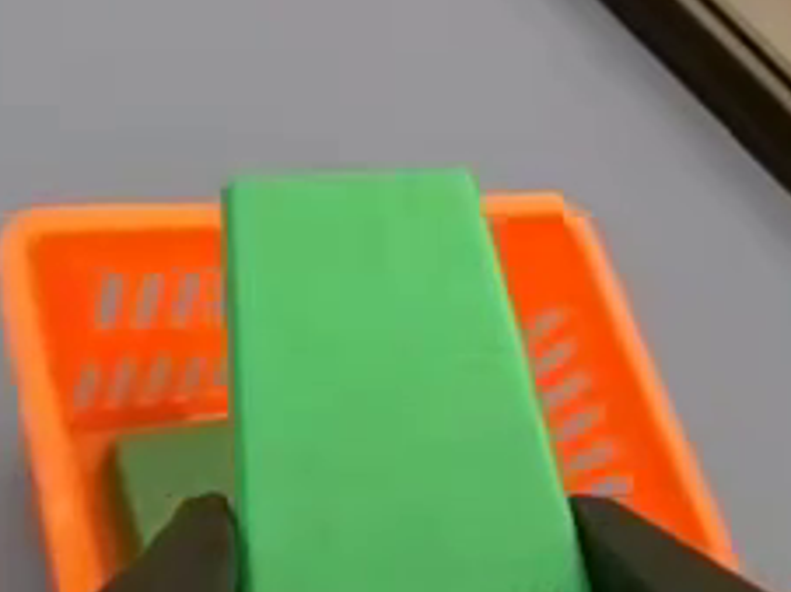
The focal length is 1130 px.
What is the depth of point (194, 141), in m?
0.268
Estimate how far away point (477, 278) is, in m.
0.115
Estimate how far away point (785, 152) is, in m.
0.346
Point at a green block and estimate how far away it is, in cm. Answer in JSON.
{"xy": [411, 590], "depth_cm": 9.1}
